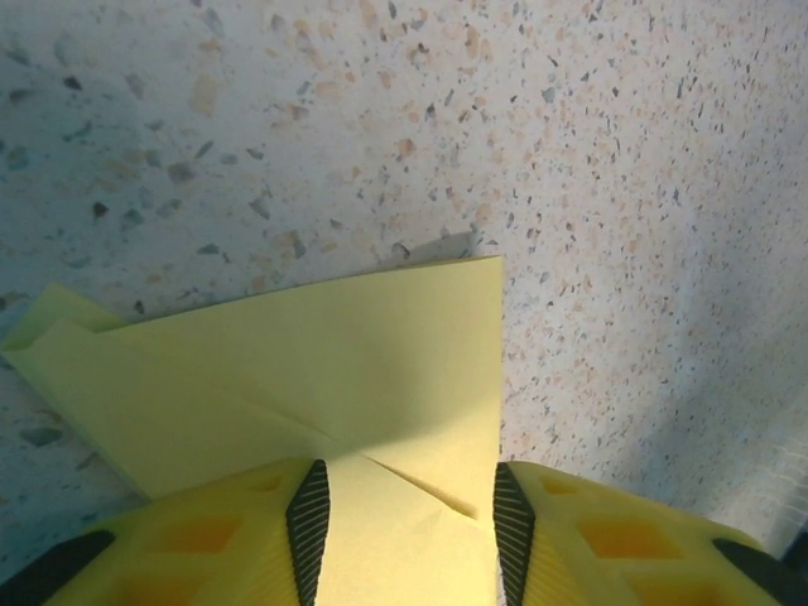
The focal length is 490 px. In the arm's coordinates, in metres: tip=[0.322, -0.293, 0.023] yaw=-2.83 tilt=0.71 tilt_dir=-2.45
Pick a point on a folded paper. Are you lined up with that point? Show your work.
Folded paper: pixel (341, 379)
Where the gripper would land if lowered straight down: (376, 457)
Offset right in the picture ≈ -0.007 m
Offset up in the picture ≈ 0.019 m
Picture right, in the arm's axes = (cos(yaw), sin(yaw)) = (cos(-2.83), sin(-2.83)) = (-0.952, -0.307)
Picture up, in the arm's axes = (-sin(yaw), cos(yaw)) = (0.307, -0.952)
Move = offset right · picture right + offset up · picture up = -0.007 · (-0.952, -0.307) + 0.019 · (0.307, -0.952) = (0.012, -0.016) m
New position = tip + move = (0.322, -0.293) + (0.012, -0.016) = (0.334, -0.309) m
Distance to move = √(0.012² + (-0.016)²) = 0.02000 m
Lined up (within 0.02 m)? 0.02000 ≥ 0.02, so no
